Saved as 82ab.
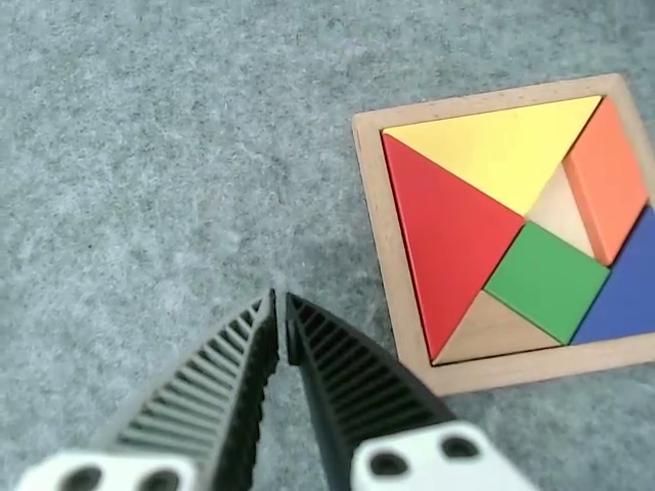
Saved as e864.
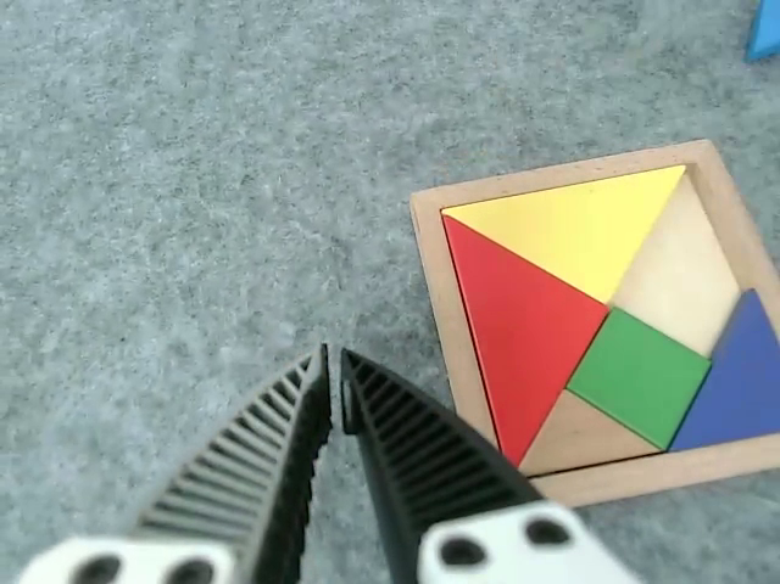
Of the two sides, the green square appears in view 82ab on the right.
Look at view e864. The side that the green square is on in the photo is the right.
